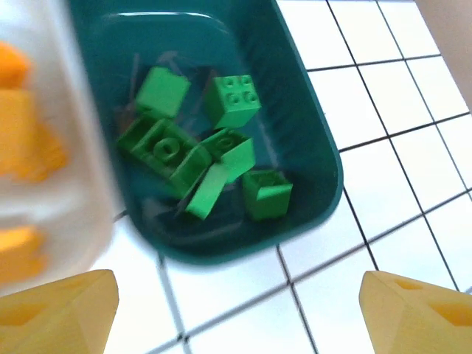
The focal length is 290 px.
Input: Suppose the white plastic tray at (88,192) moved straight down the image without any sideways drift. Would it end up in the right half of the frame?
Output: no
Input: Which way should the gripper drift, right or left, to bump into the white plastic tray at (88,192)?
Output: left
